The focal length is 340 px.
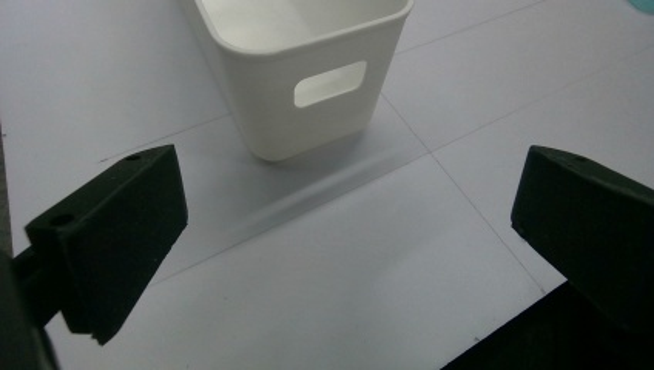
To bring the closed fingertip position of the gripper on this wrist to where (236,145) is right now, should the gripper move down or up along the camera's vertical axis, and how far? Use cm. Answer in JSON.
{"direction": "up", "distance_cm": 2.2}

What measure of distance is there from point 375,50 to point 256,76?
2.34 inches

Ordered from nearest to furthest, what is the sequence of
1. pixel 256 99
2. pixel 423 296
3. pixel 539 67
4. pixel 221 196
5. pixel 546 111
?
pixel 256 99 → pixel 423 296 → pixel 221 196 → pixel 546 111 → pixel 539 67

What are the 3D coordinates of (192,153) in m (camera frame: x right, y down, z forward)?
(-0.089, -0.021, 0.219)

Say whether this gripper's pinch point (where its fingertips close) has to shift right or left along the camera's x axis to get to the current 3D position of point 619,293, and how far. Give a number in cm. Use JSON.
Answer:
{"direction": "right", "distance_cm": 5.1}

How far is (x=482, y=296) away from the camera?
0.184m

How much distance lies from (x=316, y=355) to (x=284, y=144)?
0.380 feet

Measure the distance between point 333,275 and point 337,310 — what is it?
1.9cm

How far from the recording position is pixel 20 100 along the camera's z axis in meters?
0.232

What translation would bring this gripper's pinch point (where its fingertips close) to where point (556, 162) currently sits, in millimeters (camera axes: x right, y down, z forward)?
(48, -1, -32)

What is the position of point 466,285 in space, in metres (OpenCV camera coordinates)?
(0.078, 0.056, 0.187)

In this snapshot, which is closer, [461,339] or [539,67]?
[461,339]

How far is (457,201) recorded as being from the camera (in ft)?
0.698

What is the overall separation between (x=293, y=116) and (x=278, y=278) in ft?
0.290

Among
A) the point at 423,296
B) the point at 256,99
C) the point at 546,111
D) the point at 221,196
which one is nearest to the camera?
the point at 256,99

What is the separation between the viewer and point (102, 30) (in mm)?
272

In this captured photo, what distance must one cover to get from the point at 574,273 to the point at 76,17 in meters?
0.370

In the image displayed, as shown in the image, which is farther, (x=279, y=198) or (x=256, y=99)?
(x=279, y=198)

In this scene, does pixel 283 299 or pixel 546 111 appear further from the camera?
pixel 546 111

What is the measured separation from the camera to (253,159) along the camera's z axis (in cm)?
21.9

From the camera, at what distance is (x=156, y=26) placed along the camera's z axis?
0.278m

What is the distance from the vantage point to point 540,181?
3.20 inches

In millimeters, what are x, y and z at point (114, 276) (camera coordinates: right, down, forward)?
(-40, 17, 63)

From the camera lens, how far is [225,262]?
18.5 centimetres

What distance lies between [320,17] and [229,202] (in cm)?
18.9

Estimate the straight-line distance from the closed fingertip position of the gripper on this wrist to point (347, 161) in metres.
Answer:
0.116

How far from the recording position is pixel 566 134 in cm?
24.4
